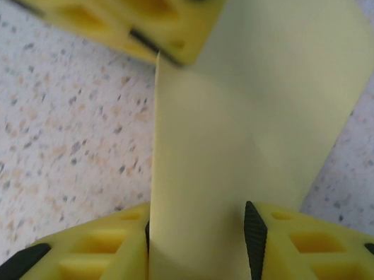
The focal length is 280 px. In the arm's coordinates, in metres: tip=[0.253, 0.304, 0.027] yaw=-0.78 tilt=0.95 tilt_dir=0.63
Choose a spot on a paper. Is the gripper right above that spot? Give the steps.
Paper: at (257, 96)
Where the gripper would land: (205, 215)
Error right in the image: about 0.020 m
Error up in the image: about 0.045 m
Image right, in the arm's axes = (cos(yaw), sin(yaw)) = (cos(-0.78), sin(-0.78)) = (0.711, -0.703)
Image up, in the arm's axes = (-sin(yaw), cos(yaw)) = (0.703, 0.711)
Move = error right * image right + error up * image up = 0.020 * (0.711, -0.703) + 0.045 * (0.703, 0.711) = (0.046, 0.018) m
New position = tip + move = (0.253, 0.304) + (0.046, 0.018) = (0.299, 0.322) m
Length of the move = sqrt(0.046^2 + 0.018^2) = 0.049 m
Lined up (within 0.02 m)? 0.049 >= 0.02, so no
